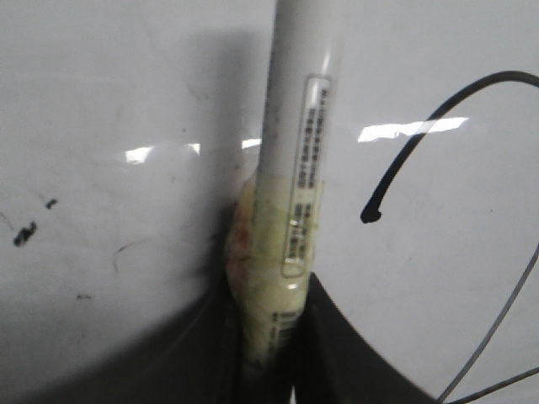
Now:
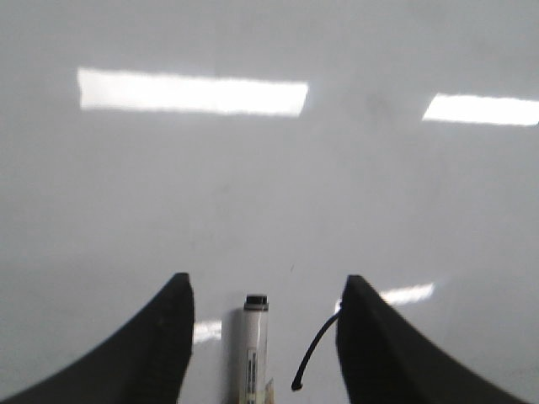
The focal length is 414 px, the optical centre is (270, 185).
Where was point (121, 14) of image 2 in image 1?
out of view
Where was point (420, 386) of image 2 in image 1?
on the gripper
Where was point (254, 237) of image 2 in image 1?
out of view
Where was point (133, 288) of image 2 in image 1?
out of view
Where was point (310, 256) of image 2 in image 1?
out of view
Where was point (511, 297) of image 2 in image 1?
out of view
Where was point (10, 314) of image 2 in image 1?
out of view
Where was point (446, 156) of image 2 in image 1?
out of view
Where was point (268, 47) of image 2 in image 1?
out of view
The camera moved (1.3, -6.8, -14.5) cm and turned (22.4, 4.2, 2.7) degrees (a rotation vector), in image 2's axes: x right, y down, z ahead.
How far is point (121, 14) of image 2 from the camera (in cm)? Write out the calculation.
Match in image 1: out of view, so can't triangulate
Estimated depth ≈ 26.3 cm
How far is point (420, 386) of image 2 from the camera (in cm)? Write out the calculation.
Match in image 1: it moves with the camera, so can't triangulate
Estimated depth ≈ 6.7 cm
